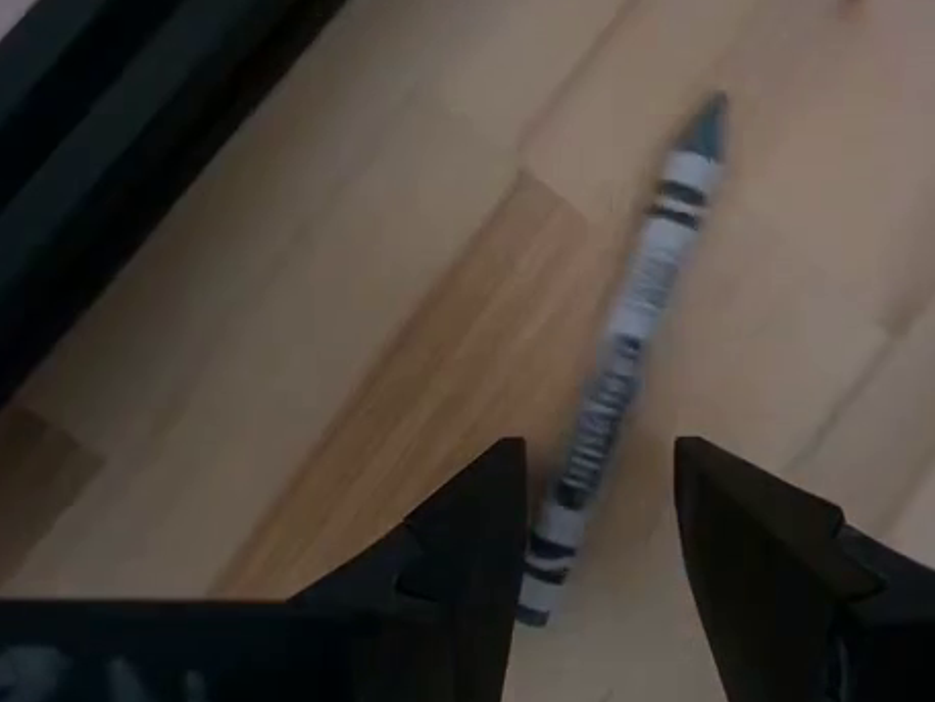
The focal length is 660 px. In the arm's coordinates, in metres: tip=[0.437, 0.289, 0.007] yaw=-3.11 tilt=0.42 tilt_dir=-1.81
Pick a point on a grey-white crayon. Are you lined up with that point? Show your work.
Grey-white crayon: pixel (631, 335)
Where the gripper would land: (612, 472)
Error right in the image ≈ 0.002 m
Error up in the image ≈ 0.022 m
Image right, in the arm's axes = (cos(yaw), sin(yaw)) = (cos(-3.11), sin(-3.11)) = (-1.000, -0.032)
Image up, in the arm's axes = (-sin(yaw), cos(yaw)) = (0.032, -1.000)
Move = error right * image right + error up * image up = 0.002 * (-1.000, -0.032) + 0.022 * (0.032, -1.000) = (-0.001, -0.022) m
Goal = tip + move = (0.437, 0.289) + (-0.001, -0.022) = (0.436, 0.267) m
Distance to move = sqrt((-0.001)^2 + (-0.022)^2) = 0.022 m
Lined up (within 0.02 m)? 0.022 >= 0.02, so no
